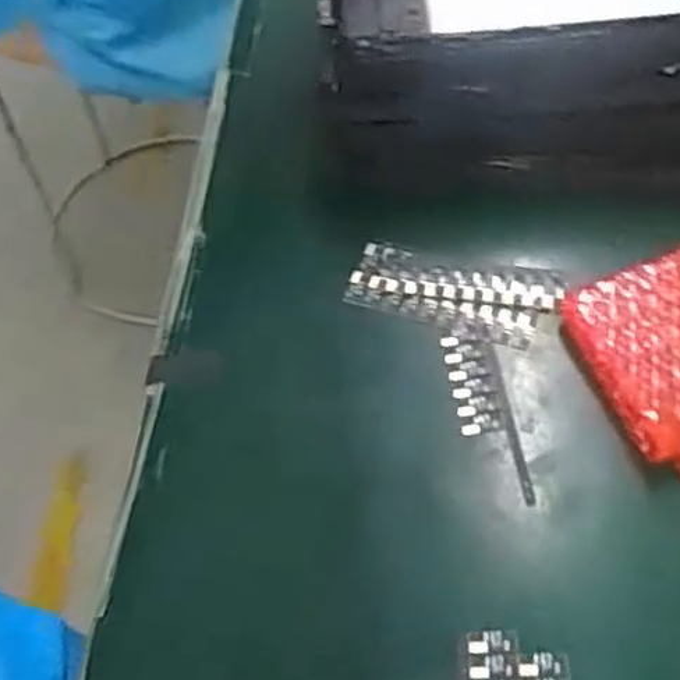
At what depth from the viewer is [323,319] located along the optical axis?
0.47m

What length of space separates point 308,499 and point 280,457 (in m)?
0.03

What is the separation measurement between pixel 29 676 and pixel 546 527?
253mm

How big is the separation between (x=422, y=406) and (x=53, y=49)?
2.405 ft

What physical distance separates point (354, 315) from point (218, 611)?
15.6 centimetres

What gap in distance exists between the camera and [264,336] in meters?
0.47

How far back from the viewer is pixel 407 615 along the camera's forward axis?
0.39m

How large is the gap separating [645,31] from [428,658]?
1.027 ft

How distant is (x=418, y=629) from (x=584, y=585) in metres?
0.07

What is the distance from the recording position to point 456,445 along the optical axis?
0.43 meters

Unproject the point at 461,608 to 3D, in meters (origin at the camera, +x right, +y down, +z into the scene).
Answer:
(0.051, 0.113, 0.388)

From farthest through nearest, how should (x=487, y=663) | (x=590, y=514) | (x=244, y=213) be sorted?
(x=244, y=213) → (x=590, y=514) → (x=487, y=663)

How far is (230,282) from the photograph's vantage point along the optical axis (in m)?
0.50

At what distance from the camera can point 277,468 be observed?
435 millimetres

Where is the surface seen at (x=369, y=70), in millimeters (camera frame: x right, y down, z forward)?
(15, -133, 466)

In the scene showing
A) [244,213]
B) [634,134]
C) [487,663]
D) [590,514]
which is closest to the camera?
[487,663]

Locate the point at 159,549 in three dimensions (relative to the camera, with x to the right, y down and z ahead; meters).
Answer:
(-0.078, 0.092, 0.420)

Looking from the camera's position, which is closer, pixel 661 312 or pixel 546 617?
pixel 546 617

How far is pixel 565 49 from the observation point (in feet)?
1.48

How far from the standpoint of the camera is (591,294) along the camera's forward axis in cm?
43.4

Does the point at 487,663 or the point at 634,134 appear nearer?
the point at 487,663

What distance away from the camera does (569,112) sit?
0.48 metres

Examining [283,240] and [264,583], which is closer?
[264,583]
